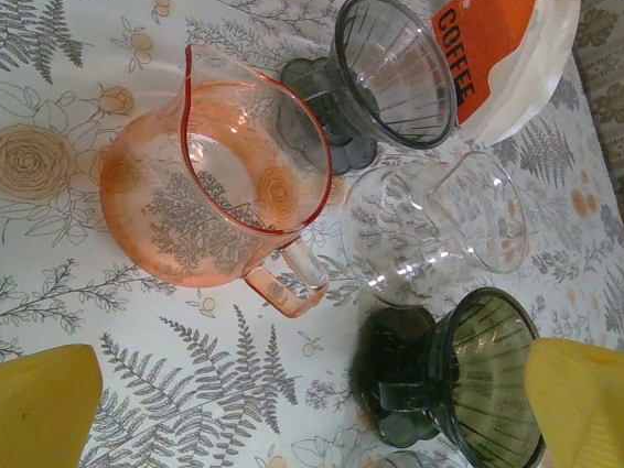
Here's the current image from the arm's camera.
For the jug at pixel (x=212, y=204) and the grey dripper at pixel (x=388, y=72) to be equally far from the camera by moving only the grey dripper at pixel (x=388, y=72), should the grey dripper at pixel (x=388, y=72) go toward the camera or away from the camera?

Toward the camera.

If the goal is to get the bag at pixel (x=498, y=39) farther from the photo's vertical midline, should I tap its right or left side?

Left.

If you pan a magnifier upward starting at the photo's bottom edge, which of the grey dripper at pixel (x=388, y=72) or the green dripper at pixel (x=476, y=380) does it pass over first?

The green dripper.

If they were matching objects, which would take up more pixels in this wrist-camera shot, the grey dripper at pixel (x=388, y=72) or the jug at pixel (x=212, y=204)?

The jug.

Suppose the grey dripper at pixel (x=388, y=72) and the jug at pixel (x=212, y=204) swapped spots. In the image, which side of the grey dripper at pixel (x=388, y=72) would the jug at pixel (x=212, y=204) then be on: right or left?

Right.

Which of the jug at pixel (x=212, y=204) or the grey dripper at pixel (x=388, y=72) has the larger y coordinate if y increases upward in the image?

The grey dripper.

